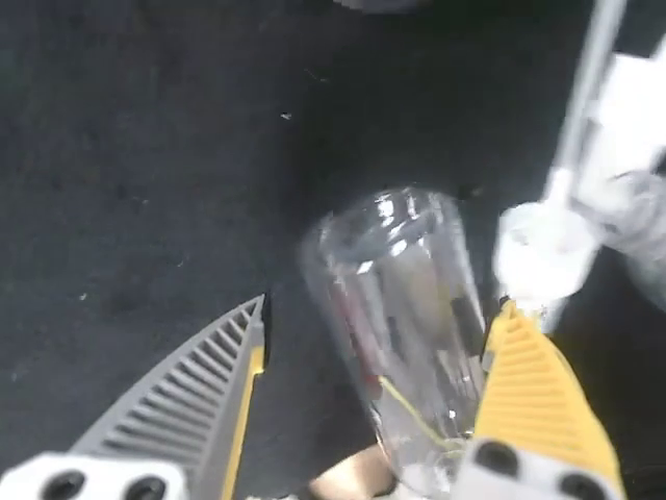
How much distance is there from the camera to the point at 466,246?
0.15 m

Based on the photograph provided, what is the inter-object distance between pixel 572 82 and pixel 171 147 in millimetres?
117

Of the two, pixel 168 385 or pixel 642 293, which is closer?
pixel 168 385

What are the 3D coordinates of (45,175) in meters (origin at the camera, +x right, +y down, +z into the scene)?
(-0.084, -0.021, 0.144)

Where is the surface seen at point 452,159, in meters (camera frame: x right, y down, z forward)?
(0.039, -0.025, 0.141)

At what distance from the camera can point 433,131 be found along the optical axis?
0.452ft

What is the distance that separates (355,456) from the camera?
0.18 metres

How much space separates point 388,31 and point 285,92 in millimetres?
32

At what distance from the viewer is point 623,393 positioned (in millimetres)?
169

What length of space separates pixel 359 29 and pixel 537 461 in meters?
0.11

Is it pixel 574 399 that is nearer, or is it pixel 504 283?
pixel 574 399

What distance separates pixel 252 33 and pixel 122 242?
0.07 metres

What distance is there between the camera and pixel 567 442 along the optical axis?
0.274 ft

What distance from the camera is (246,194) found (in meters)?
0.14

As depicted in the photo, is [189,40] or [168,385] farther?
[189,40]

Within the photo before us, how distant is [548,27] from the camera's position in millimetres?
128

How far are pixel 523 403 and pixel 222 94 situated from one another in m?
0.11

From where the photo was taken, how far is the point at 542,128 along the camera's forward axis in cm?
13.7

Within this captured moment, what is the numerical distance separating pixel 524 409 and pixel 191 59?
4.72 inches

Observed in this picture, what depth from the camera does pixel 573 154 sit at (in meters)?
0.14

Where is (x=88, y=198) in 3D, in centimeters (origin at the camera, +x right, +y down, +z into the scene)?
(-7.2, -1.4, 14.6)
